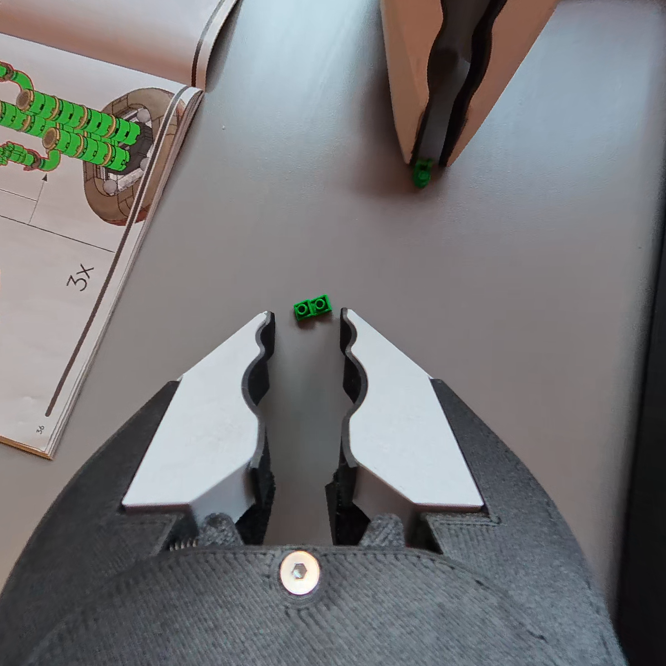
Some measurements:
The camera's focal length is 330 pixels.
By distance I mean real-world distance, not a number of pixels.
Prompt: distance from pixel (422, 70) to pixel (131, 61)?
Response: 15.2 cm

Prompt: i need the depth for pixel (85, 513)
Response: 5.8 cm

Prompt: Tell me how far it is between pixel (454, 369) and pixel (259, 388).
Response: 9.3 cm

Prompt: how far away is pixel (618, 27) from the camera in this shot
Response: 19.2 cm

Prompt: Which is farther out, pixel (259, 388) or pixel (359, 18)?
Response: Pixel (359, 18)

